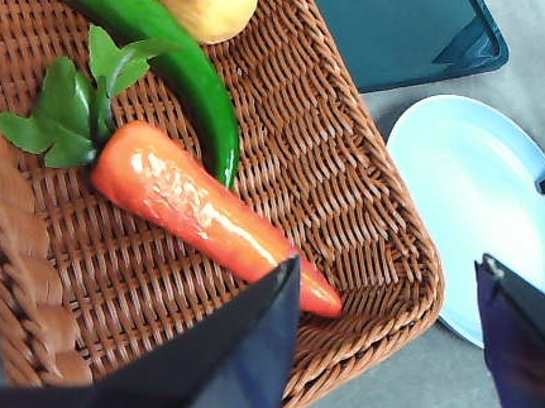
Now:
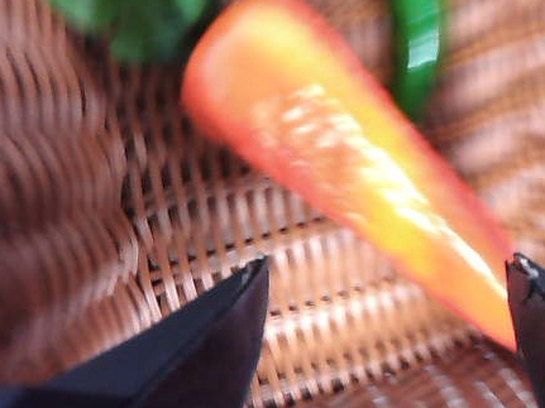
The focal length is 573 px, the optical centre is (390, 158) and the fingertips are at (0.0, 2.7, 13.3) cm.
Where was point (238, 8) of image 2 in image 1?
[124, 128]
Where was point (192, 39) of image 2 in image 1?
[99, 149]
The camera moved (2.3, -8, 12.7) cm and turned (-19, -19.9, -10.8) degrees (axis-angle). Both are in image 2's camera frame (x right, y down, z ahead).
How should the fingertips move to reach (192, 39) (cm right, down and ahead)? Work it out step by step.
Match in image 1: (99, 149)
Lens distortion: small
Without the rotation = (99, 149) rotated by (19, 19.9, 10.8) degrees = (332, -74)
Parallax in x = 332 - 192 = 140 px
Pixels from centre = 332 - 390 = -58 px
Depth = (focal length * move right - pixels from centre * move ahead) / parallax = (573 * 2.3 - (-58) * 12.7) / 140 = (1317.9 - (-736.6)) / 140 = 2054.5 / 140 = 14.7 cm
Right of the camera = (x - centre x) * depth / focal length = (192 - 390) * 14.7 / 573 = -5.1 cm
Down from the camera = (y - centre y) * depth / focal length = (39 - 158) * 14.7 / 573 = -3.1 cm
Offset = (right, down, depth) - fingertips = (-5.1, -3.1, 14.7) - (0.0, 2.7, 13.3) = (-5.1, -5.8, 1.4) cm
Between the fingers? no
